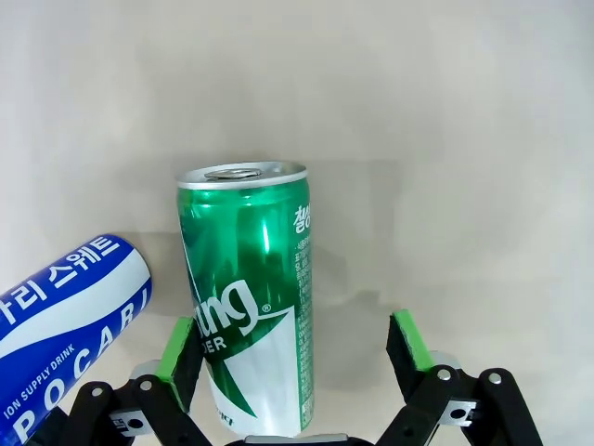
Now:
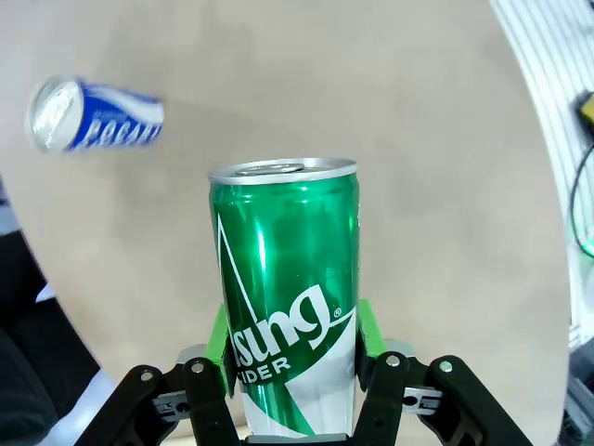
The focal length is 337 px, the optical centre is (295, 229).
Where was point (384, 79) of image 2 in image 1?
[507, 100]
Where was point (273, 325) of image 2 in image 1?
moved
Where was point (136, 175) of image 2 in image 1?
[148, 350]
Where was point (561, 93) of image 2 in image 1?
out of view
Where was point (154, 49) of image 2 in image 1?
[87, 162]
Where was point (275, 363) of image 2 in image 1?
moved
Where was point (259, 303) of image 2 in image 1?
moved
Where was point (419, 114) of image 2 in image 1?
[569, 149]
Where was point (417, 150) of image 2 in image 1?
[571, 212]
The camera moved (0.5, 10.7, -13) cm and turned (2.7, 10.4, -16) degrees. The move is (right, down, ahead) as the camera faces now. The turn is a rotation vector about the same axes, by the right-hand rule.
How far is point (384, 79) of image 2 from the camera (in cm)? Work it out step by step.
In image 1: (507, 100)
Lens distortion: too large to triangulate
Depth by eye ~ 27.6 cm
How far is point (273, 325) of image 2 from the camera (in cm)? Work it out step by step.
In image 1: it moved, so can't triangulate
Depth by eye ~ 10.4 cm
